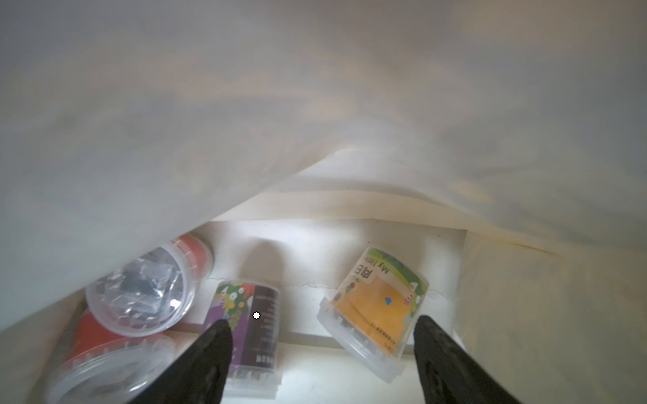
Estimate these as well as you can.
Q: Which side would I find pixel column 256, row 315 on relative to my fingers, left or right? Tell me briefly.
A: Aligning the TCP with pixel column 256, row 315 requires a shift to the left.
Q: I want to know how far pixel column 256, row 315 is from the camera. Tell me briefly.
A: Pixel column 256, row 315 lies at roughly 0.161 m from the camera.
